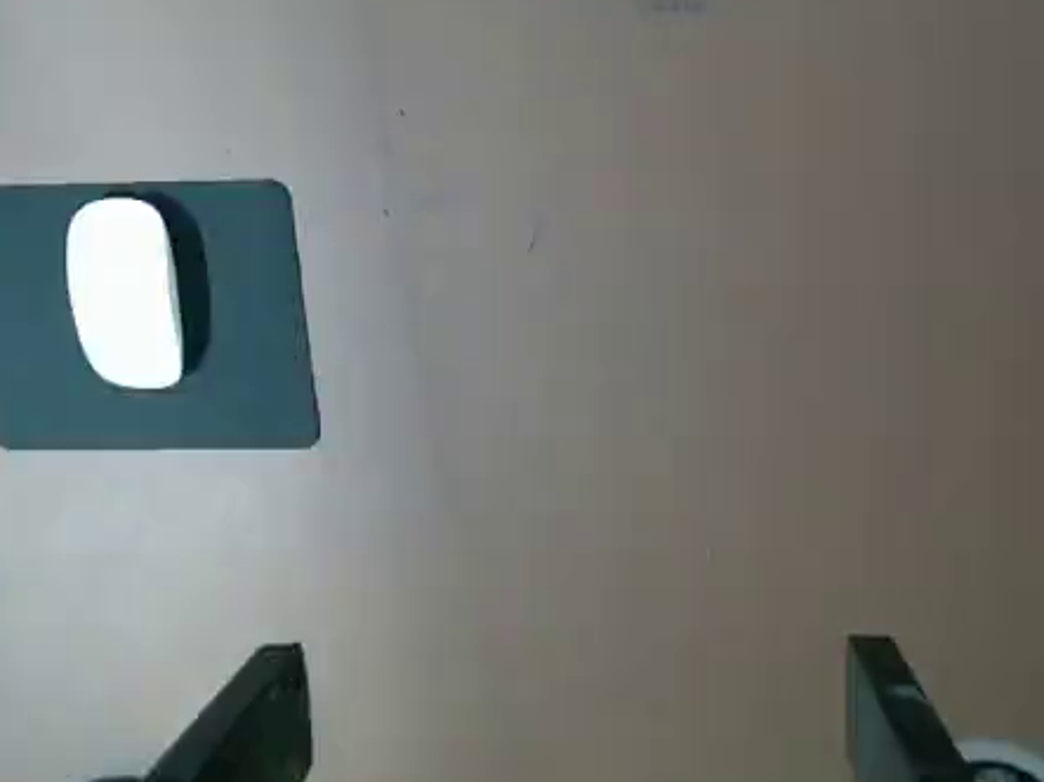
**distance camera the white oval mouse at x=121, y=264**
51.5 cm

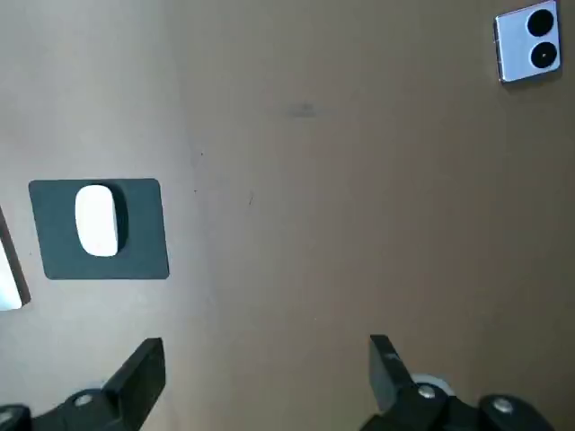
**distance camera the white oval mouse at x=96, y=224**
52.8 cm

